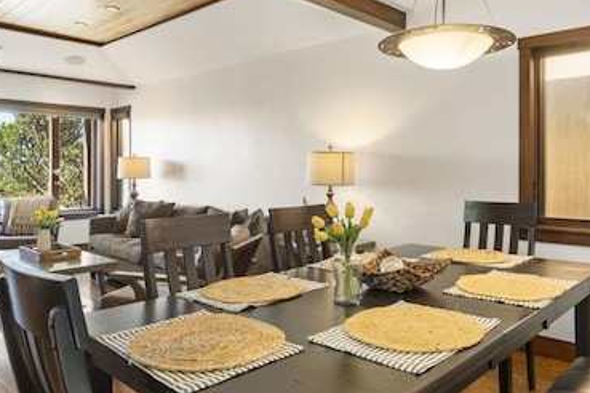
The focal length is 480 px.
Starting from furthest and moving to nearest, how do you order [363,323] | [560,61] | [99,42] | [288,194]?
[99,42] → [288,194] → [560,61] → [363,323]

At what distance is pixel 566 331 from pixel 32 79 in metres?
6.82

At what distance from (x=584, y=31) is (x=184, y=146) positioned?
15.3 ft

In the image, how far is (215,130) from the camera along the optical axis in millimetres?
5749

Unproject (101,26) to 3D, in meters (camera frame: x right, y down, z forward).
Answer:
(-2.11, -1.88, 5.33)

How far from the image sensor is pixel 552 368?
2.98m

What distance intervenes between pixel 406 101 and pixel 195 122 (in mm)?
3075

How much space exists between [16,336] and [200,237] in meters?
0.97

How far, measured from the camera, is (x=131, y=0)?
4.43m

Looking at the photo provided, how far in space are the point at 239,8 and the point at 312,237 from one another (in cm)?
270

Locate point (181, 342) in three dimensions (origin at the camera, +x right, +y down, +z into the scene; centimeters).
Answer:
(-30, 39, 132)

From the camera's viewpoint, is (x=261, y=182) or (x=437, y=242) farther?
(x=261, y=182)

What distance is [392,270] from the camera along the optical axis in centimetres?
184

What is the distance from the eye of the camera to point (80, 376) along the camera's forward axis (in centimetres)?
97

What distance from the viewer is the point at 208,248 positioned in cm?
216

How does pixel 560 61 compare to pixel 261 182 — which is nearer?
pixel 560 61

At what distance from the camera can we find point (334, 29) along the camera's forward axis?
4214mm

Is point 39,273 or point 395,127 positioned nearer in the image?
point 39,273

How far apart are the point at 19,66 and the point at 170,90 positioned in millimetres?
1883

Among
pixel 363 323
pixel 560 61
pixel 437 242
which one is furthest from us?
pixel 437 242

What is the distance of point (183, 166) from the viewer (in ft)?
20.7

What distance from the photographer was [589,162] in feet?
9.90

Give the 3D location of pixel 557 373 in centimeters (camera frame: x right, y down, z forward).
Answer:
(162, 108, 291)
